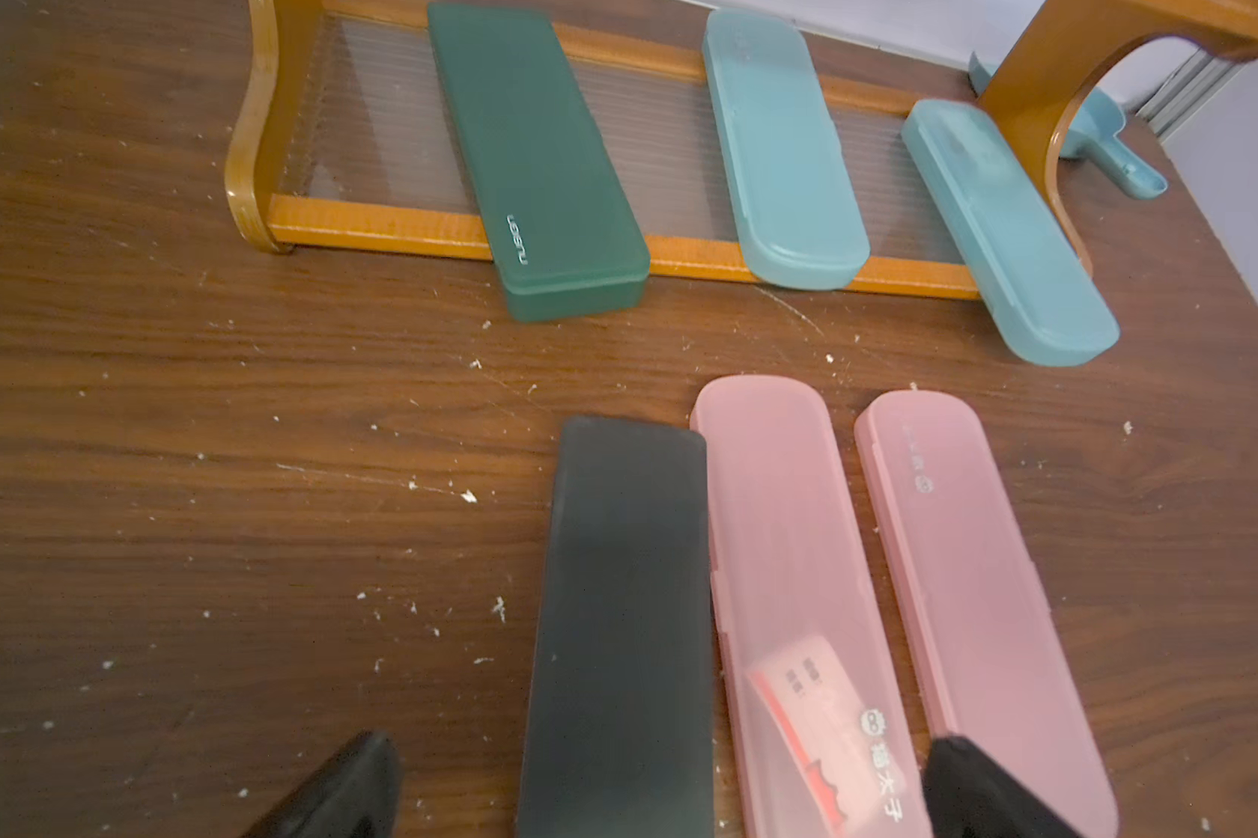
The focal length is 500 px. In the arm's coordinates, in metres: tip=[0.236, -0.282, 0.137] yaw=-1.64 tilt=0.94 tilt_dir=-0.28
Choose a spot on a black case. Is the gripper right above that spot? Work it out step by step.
Black case: at (617, 781)
Spot straight below the gripper: (602, 731)
Offset right in the image ~ 0.006 m
Offset up in the image ~ -0.015 m
Image right, in the arm's axes = (cos(yaw), sin(yaw)) = (cos(-1.64), sin(-1.64)) = (-0.069, -0.998)
Image up, in the arm's axes = (-sin(yaw), cos(yaw)) = (0.998, -0.069)
Move = offset right * image right + offset up * image up = 0.006 * (-0.069, -0.998) + (-0.015) * (0.998, -0.069) = (-0.015, -0.005) m
Goal = tip + move = (0.236, -0.282) + (-0.015, -0.005) = (0.221, -0.287) m
Distance to move = sqrt((-0.015)**2 + (-0.005)**2) = 0.016 m
Lined up (within 0.02 m)? 0.016 < 0.02, so yes
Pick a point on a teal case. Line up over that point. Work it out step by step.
Teal case: at (791, 191)
Spot straight below the gripper: (602, 731)
Offset right in the image ~ 0.093 m
Offset up in the image ~ 0.264 m
Image right, in the arm's axes = (cos(yaw), sin(yaw)) = (cos(-1.64), sin(-1.64)) = (-0.069, -0.998)
Image up, in the arm's axes = (-sin(yaw), cos(yaw)) = (0.998, -0.069)
Move = offset right * image right + offset up * image up = 0.093 * (-0.069, -0.998) + 0.264 * (0.998, -0.069) = (0.257, -0.111) m
Goal = tip + move = (0.236, -0.282) + (0.257, -0.111) = (0.493, -0.393) m
Distance to move = sqrt(0.257**2 + (-0.111)**2) = 0.280 m
Already lined up (within 0.02 m)? 0.280 >= 0.02, so no
